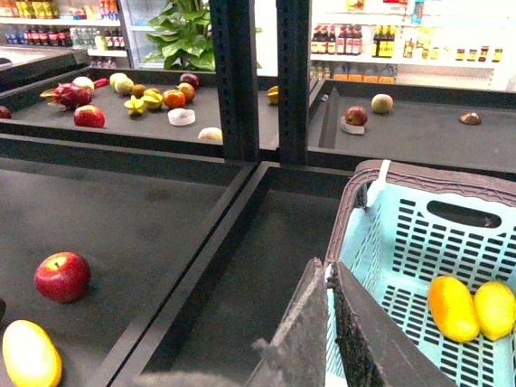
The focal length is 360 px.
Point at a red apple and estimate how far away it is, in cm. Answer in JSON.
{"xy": [61, 276], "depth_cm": 59.3}
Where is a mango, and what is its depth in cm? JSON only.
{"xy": [452, 307], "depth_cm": 53.7}
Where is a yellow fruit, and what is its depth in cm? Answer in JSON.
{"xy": [32, 357], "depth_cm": 48.7}
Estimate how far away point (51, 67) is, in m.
1.677
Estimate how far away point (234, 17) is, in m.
0.773
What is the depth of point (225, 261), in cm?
68.5
